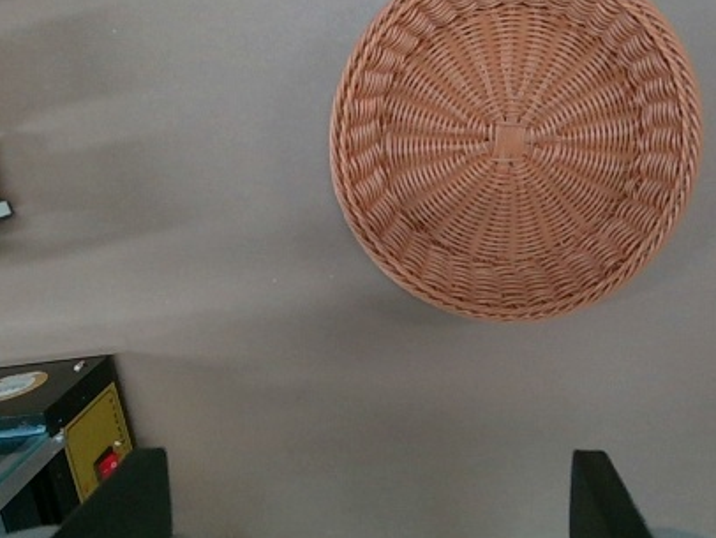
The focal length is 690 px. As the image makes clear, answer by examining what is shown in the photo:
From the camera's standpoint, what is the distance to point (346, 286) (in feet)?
2.090

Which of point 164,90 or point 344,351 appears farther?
point 344,351

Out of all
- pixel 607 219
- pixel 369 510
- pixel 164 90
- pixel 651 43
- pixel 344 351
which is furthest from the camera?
pixel 369 510

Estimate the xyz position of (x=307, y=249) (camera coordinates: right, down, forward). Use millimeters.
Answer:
(-45, -18, 632)

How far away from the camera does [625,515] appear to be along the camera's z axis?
0.116m

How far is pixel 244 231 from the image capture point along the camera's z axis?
63.5cm

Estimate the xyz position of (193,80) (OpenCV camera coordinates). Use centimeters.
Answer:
(-14.1, -16.4, 60.2)

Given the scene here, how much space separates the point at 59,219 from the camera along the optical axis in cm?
65.3

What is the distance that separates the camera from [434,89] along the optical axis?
0.564m

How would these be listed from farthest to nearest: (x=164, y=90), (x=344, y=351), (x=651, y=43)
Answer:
(x=344, y=351) → (x=164, y=90) → (x=651, y=43)

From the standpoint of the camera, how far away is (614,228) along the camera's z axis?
562 millimetres

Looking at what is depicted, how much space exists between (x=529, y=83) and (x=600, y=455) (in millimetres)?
466

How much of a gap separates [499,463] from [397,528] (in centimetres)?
12.7

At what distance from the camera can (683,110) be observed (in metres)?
0.504

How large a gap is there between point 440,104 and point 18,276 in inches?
16.75

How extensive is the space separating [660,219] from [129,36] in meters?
0.473

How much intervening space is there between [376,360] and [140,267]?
0.776 feet

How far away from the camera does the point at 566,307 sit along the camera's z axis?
55.9cm

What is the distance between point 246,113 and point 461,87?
189 millimetres

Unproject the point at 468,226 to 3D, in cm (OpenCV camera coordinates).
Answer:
(9.7, -3.7, 59.3)

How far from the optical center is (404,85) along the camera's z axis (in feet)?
1.852

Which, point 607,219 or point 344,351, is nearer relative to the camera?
point 607,219

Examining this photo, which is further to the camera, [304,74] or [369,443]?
[369,443]
